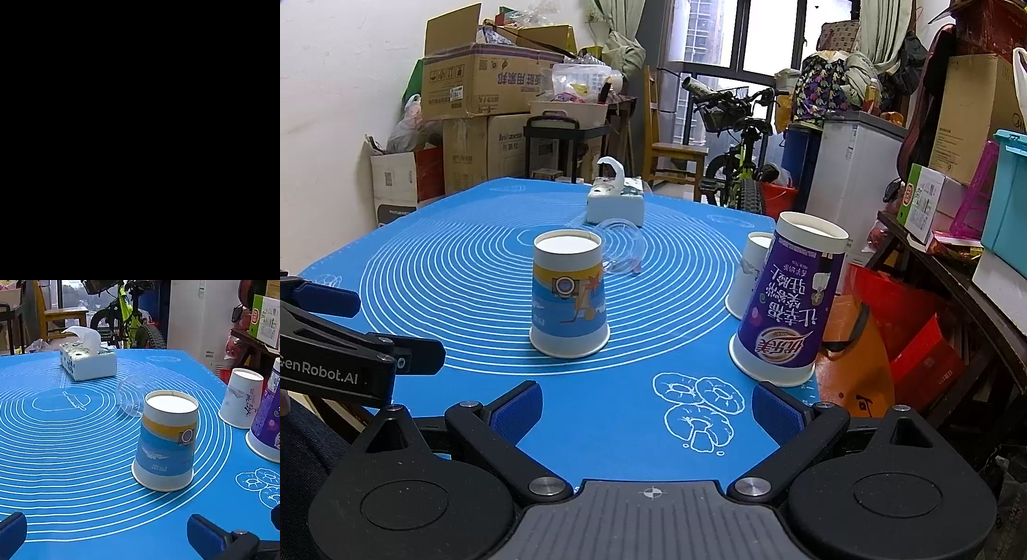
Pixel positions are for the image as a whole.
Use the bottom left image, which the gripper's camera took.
What would the blue-and-yellow paper cup located at (165,444) measure tip to tip? (in cm) Tell me briefly. Best guess, 10.2 cm.
how wide the blue-and-yellow paper cup located at (165,444) is? (in cm) Tell me briefly. 5.5 cm or so.
What's the depth of the blue mat located at (2,441) in this frame? (in cm) Answer in a sentence. I'd say 33.5 cm.
Report the depth value at the tissue box located at (88,363). (in cm) Tell me briefly. Depth: 48.3 cm.
What's the z-distance of the white cabinet located at (201,308) from the camera? (in cm) Answer in a sentence. It's 127.4 cm away.
Order the small white cup located at (242,398) and the tall purple cup located at (279,411) by distance to the camera: which is closest? Answer in a sentence. The tall purple cup is closer to the camera.
